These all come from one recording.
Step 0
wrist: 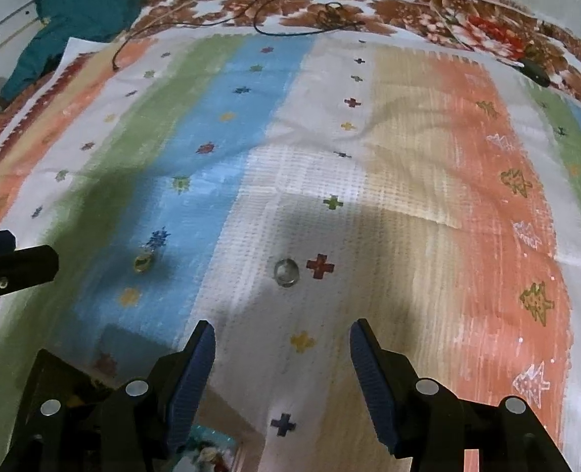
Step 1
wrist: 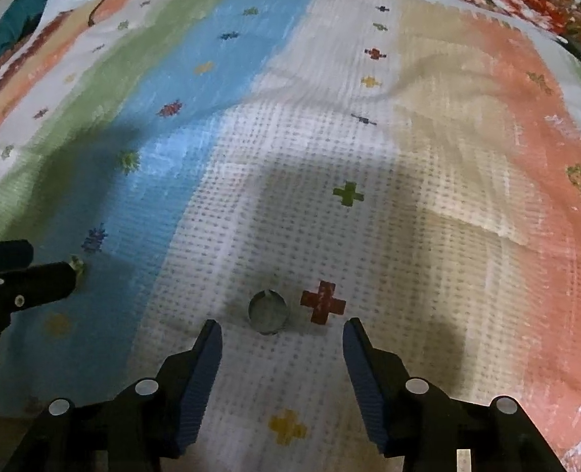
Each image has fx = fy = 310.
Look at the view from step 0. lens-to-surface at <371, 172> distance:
26.8 centimetres
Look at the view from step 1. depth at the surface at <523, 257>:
13.8 centimetres
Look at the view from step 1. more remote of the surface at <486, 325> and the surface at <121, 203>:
The surface at <121, 203>
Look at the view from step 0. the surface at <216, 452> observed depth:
15.3 centimetres
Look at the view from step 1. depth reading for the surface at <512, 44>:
26.0 centimetres
